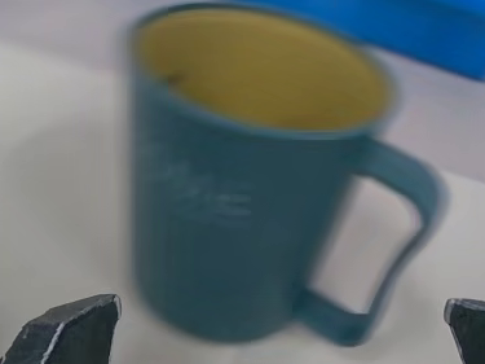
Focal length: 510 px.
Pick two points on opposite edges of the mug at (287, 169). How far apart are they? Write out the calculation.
Physical size ≈ 10.4 cm
Endpoints: (285, 15), (289, 323)
Size in pixels = √((289 - 285)² + (323 - 15)²) = 308 px
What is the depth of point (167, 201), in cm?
14.2
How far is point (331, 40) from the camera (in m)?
0.161
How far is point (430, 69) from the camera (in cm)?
38.8
